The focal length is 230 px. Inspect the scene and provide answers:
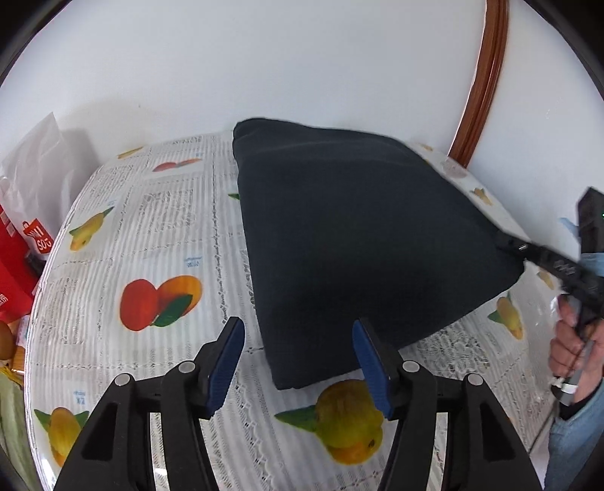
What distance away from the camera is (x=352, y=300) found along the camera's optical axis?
141mm

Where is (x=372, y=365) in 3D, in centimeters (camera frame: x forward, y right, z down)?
(8.1, 2.8, 4.0)

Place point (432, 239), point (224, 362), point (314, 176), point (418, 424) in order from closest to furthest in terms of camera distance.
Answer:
point (418, 424) < point (224, 362) < point (432, 239) < point (314, 176)

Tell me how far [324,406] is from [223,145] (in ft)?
1.343

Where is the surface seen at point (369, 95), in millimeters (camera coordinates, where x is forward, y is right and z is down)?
(418, 161, -384)

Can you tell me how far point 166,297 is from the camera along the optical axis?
175mm

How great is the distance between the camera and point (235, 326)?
10.2cm

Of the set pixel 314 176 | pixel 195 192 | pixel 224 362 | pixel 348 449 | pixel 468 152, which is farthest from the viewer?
pixel 468 152

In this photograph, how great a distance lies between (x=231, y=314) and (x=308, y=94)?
45.0cm

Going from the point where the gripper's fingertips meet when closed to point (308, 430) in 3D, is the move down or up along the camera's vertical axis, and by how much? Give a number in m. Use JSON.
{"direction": "down", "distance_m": 0.076}

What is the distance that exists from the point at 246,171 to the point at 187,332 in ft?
0.536

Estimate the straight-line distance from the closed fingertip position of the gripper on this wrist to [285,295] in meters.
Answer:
0.020

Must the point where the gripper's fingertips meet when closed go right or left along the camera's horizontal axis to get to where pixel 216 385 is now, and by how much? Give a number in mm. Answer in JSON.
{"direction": "left", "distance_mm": 29}

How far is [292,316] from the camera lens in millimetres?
136

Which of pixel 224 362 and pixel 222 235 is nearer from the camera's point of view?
pixel 224 362

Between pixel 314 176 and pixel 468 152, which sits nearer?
pixel 314 176

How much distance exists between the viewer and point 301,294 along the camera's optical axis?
0.465 ft

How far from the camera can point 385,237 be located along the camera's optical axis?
166 millimetres

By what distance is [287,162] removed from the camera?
22.4cm

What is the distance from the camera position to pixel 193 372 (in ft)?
0.226

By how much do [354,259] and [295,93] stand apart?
41.4 cm

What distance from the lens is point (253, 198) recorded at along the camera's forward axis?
19.6 cm

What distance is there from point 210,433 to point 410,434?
131mm

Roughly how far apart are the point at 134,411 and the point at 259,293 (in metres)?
0.108

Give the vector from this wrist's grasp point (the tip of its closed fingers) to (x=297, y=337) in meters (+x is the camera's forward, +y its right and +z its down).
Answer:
(0.000, -0.001, 0.009)

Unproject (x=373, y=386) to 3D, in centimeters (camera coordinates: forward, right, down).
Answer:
(7.7, 2.8, 4.7)

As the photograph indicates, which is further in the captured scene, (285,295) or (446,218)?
(446,218)
